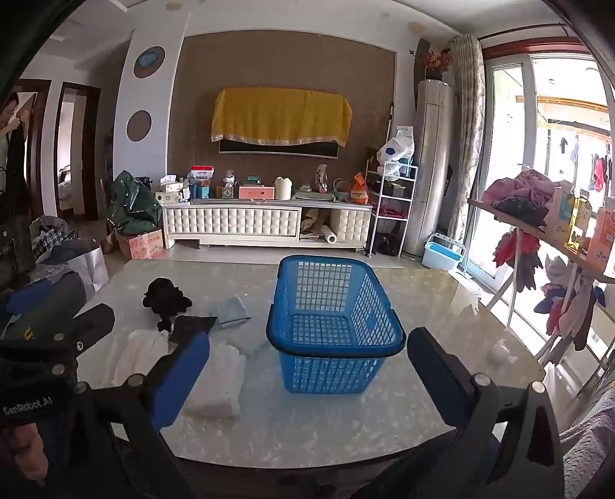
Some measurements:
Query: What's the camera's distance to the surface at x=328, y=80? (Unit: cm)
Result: 156.8 centimeters, roughly.
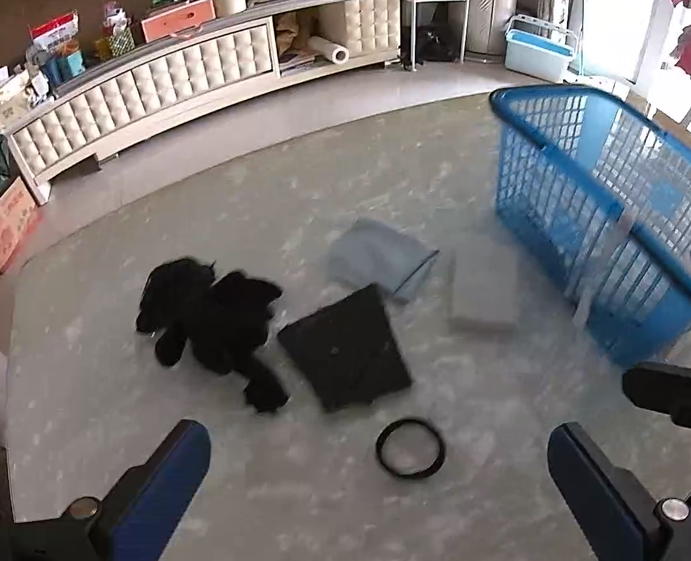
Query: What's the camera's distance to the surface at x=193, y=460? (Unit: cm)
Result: 9.1 centimeters, roughly.
